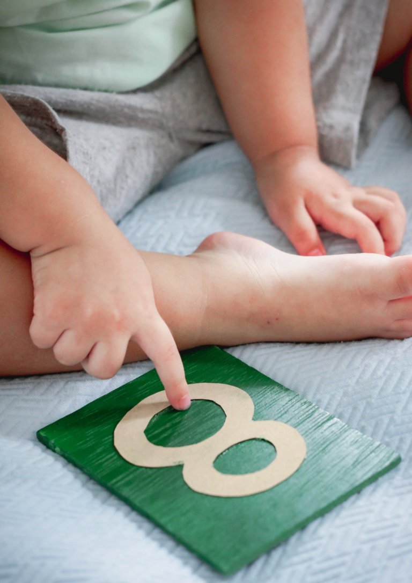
From the surface at 20,407 to the number 8 cutout at 214,443 it is 0.110 m.
The camera's distance to the number 8 cutout at 214,443 comes out to 0.410 m.
The distance between the lens and the surface at 32,219 is 0.433 m.
